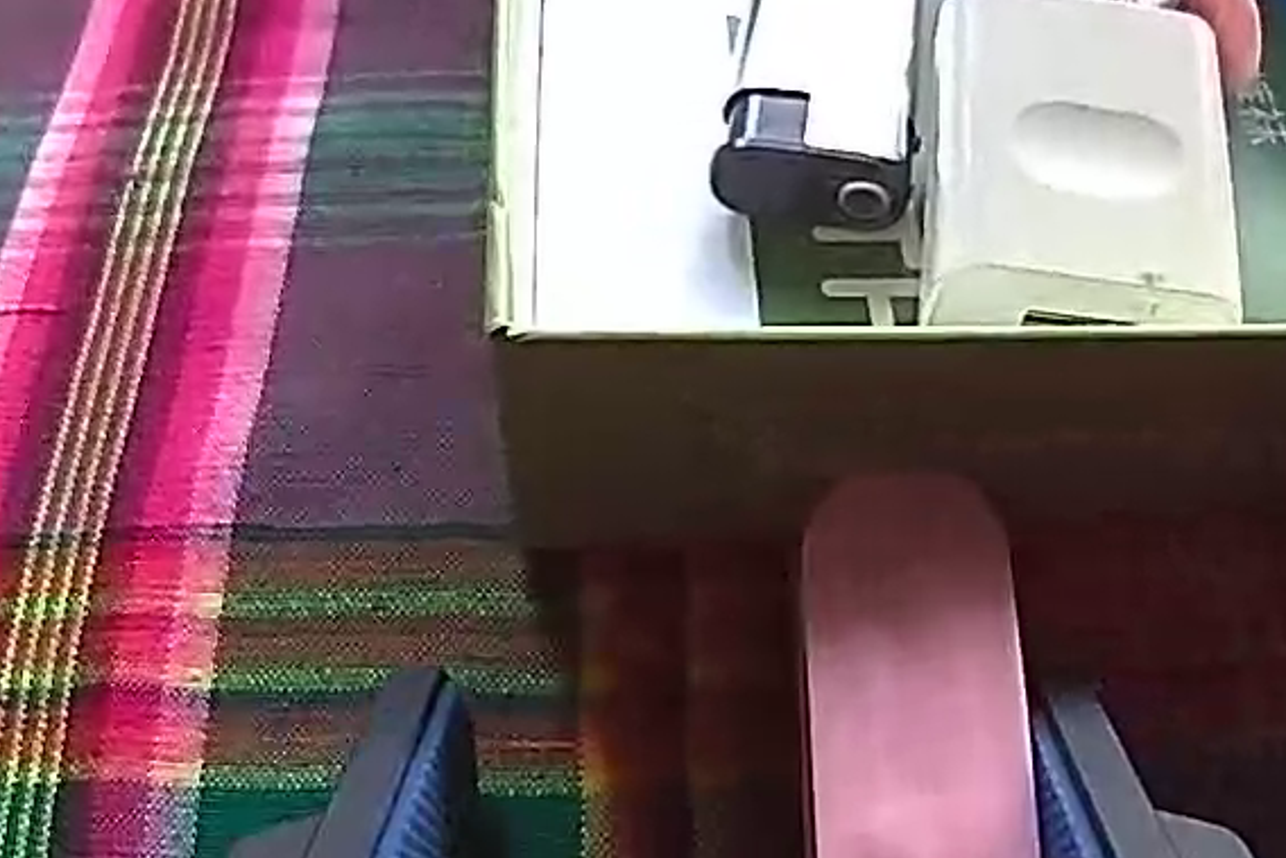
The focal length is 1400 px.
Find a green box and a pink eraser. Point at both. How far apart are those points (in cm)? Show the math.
Green box: at (1182, 392), depth ≈ 11.9 cm
Pink eraser: at (922, 777), depth ≈ 10.6 cm
Offset in the image plane ≈ 3.9 cm
Depth offset = 11.9 − 10.6 = 1.3 cm
Straight-line distance = √(offset in the image plane² + depth offset²) = √(3.9² + 1.3²) = 4.1 cm
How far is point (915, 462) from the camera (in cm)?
12.6
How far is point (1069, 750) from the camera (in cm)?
10.3
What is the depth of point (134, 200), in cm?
16.4
